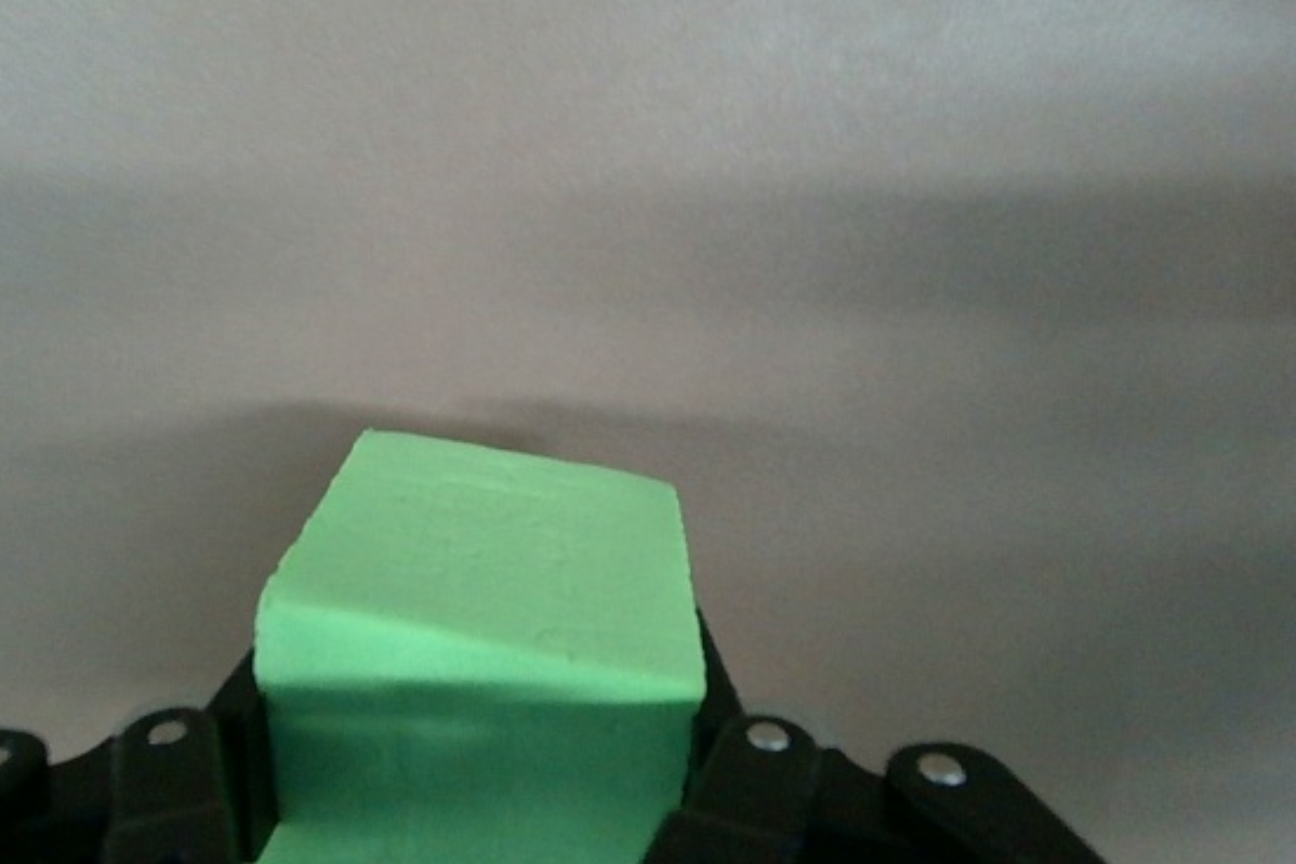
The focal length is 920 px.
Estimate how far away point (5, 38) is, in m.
0.19
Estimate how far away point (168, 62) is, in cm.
19.5
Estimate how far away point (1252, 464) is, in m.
0.25
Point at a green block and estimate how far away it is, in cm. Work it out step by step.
Position in the image: (481, 660)
Edge pixels: (255, 657), (703, 661)
Apparent size = sqrt((703 - 255)**2 + (661 - 657)**2) = 448 px
Physical size ~ 5.8 cm
Depth = focal length * physical size / apparent size = 920 * 5.8 / 448 = 11.9 cm
